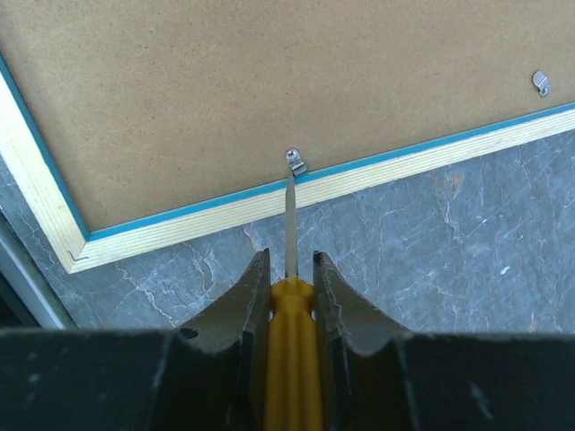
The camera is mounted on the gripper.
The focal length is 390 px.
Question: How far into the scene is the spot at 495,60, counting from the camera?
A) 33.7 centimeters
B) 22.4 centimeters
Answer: B) 22.4 centimeters

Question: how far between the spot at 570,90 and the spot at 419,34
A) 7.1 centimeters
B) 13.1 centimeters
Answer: B) 13.1 centimeters

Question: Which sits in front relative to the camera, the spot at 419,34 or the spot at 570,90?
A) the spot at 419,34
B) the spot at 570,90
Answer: A) the spot at 419,34

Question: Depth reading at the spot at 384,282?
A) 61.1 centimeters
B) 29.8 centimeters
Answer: B) 29.8 centimeters

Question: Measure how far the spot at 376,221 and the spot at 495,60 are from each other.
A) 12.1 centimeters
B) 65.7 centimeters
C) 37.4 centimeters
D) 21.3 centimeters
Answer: A) 12.1 centimeters

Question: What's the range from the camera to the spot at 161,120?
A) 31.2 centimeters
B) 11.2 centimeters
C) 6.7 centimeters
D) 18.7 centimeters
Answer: D) 18.7 centimeters

